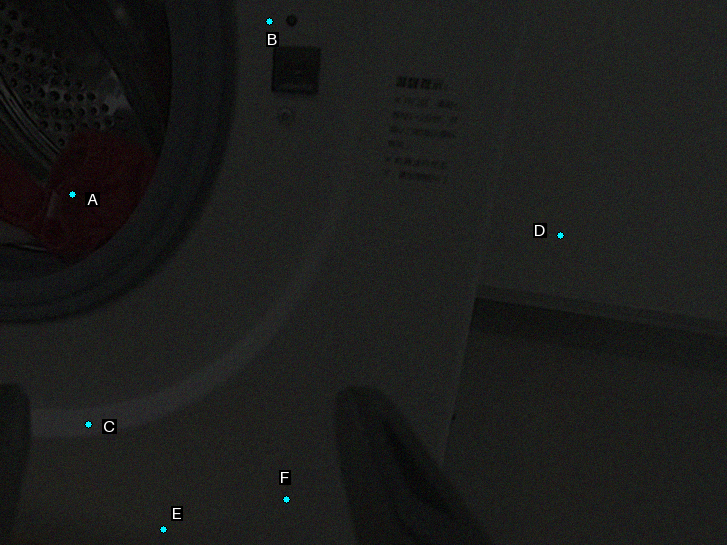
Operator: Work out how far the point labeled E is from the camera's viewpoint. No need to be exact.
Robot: Close to 19 inches.
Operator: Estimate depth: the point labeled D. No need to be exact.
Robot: About 41 inches.
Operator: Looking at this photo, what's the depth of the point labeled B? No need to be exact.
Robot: Estimated at 15 inches.
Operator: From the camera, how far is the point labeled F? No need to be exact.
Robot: Somewhere near 18 inches.
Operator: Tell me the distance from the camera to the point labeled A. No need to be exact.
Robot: Around 20 inches.
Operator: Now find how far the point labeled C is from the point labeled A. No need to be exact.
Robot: It's about 6 inches.
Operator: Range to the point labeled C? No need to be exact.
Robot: Depth: 18 inches.
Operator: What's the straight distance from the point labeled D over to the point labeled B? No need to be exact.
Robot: Best guess: 28 inches.
